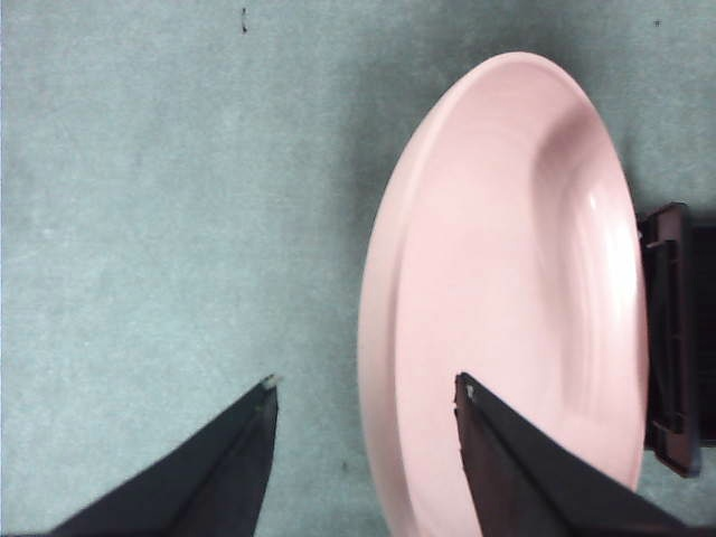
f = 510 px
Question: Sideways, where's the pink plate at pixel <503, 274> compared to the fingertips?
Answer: 6.0 centimetres right

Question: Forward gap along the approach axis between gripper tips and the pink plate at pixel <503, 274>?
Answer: 10.5 centimetres

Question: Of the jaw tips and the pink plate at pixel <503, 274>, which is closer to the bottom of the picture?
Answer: the jaw tips

